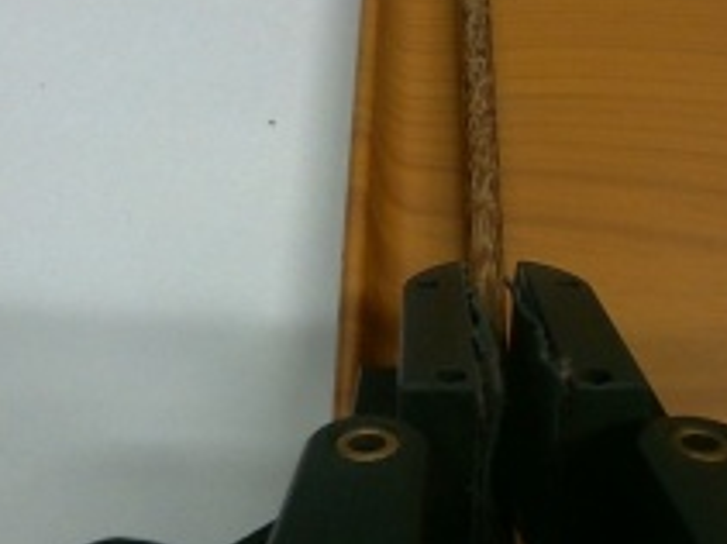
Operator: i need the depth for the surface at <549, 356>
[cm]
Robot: 8.1 cm
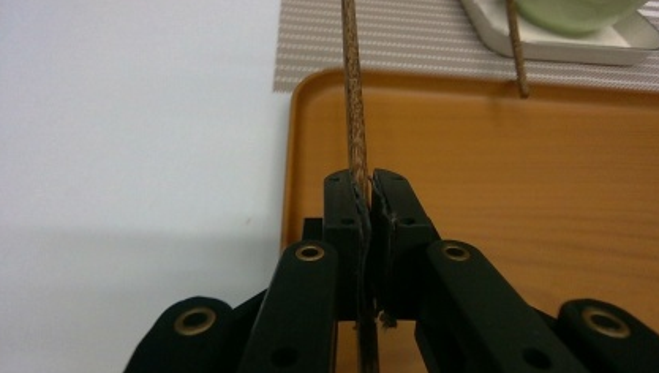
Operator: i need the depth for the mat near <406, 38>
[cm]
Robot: 26.4 cm
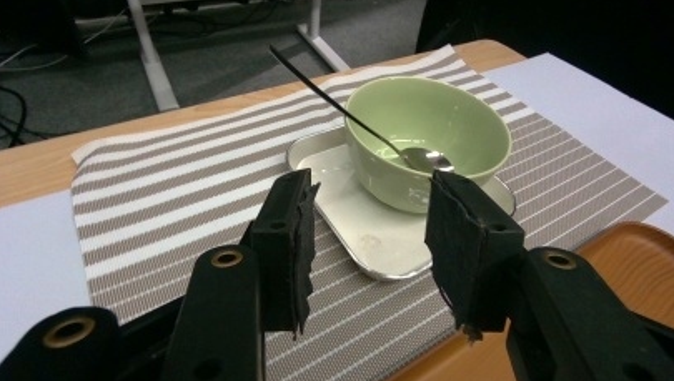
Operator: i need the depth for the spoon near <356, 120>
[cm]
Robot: 26.0 cm
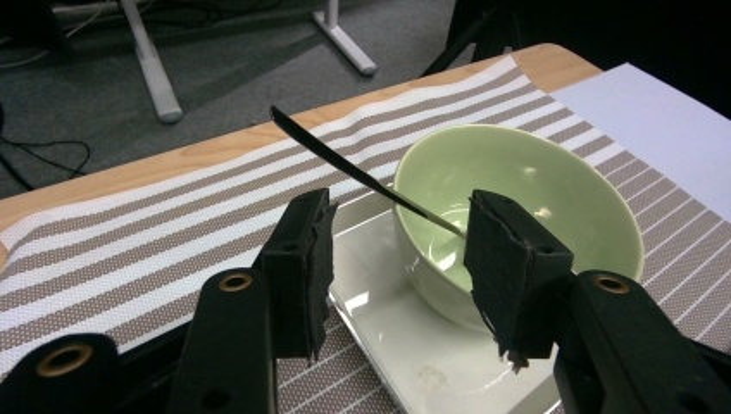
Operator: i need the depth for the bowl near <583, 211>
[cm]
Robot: 20.9 cm
